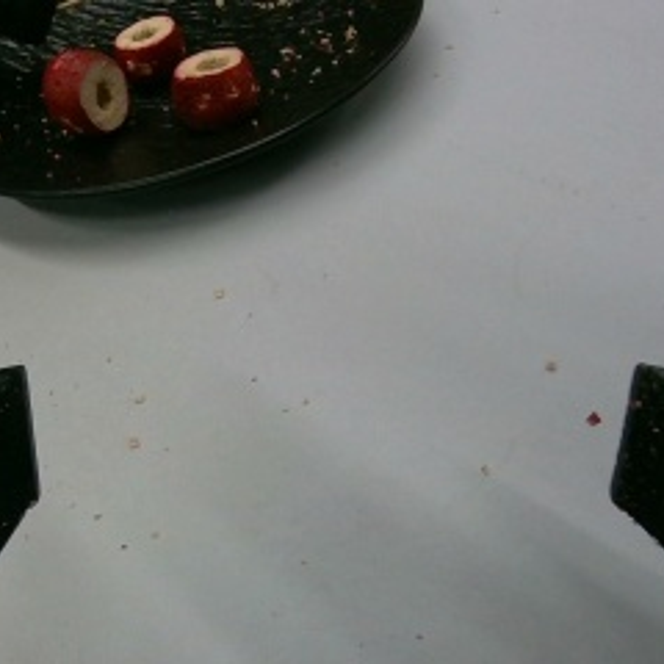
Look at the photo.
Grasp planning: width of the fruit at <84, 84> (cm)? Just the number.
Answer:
3.2
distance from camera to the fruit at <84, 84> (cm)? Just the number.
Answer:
21.2
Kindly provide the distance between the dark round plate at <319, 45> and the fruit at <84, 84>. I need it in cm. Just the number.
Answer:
9.2
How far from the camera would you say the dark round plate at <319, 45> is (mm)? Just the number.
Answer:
235
